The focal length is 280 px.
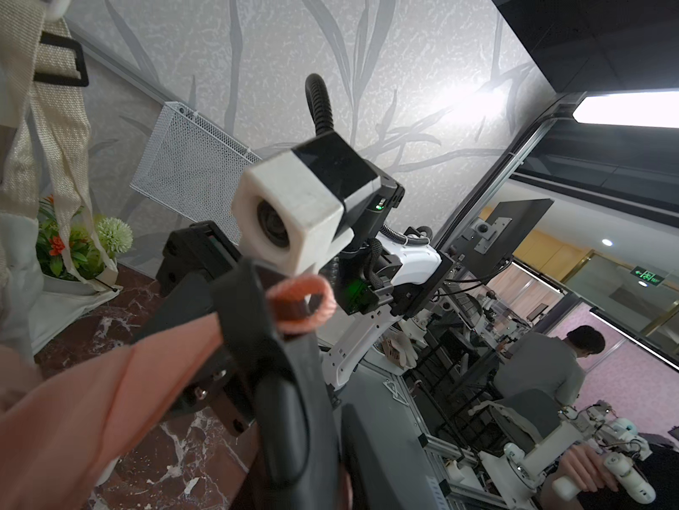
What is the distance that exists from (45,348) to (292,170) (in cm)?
57.3

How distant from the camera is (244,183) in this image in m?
0.093

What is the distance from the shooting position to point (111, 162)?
62.2 centimetres

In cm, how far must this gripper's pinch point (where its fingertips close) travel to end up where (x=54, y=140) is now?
27.0

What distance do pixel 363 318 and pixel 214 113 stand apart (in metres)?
0.541

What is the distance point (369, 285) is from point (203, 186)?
57.2 cm

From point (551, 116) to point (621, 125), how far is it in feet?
0.567

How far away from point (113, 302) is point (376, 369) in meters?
0.840

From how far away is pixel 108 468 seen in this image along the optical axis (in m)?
0.074

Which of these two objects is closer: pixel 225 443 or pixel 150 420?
pixel 150 420

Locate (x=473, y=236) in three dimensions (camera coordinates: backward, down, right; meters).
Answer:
(-0.894, -0.053, 0.399)

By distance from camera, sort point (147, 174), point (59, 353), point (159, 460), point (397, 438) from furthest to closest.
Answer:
1. point (397, 438)
2. point (147, 174)
3. point (59, 353)
4. point (159, 460)

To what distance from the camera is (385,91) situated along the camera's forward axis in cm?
70.5

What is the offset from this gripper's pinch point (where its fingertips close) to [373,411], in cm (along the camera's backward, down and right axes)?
(-76.4, 38.3, 10.6)

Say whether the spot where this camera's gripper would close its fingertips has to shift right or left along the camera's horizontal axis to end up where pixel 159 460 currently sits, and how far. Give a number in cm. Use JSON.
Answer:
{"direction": "left", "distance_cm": 4.1}

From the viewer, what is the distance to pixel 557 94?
80.2cm

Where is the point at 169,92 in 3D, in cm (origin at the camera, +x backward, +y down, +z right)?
(-59.5, -33.3, -37.3)

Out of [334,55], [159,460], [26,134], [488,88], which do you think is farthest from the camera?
[488,88]

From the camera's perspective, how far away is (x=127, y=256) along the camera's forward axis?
2.320 feet

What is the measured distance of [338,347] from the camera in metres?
0.567

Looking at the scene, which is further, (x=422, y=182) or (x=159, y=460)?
(x=422, y=182)

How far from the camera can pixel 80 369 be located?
85 millimetres

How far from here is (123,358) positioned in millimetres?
91

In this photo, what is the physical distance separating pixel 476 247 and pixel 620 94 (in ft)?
1.401

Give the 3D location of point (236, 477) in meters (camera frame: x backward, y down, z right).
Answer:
(-0.462, 0.346, -0.173)

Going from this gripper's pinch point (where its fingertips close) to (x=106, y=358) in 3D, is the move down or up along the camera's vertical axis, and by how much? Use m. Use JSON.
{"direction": "up", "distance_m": 0.017}

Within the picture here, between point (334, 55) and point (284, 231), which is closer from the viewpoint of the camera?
point (284, 231)
